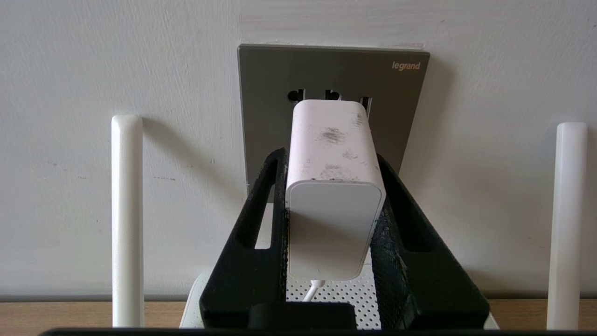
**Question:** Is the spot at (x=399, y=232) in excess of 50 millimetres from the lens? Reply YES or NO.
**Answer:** YES

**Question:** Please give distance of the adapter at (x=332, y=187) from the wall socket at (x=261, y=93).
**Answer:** Approx. 7.3 centimetres

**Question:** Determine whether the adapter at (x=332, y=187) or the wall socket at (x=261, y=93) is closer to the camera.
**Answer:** The adapter

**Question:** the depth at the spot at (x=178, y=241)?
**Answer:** Approx. 20.9 centimetres

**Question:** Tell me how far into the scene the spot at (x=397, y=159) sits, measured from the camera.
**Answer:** Approx. 17.0 centimetres

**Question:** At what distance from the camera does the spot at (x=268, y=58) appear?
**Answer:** Approx. 13.6 centimetres

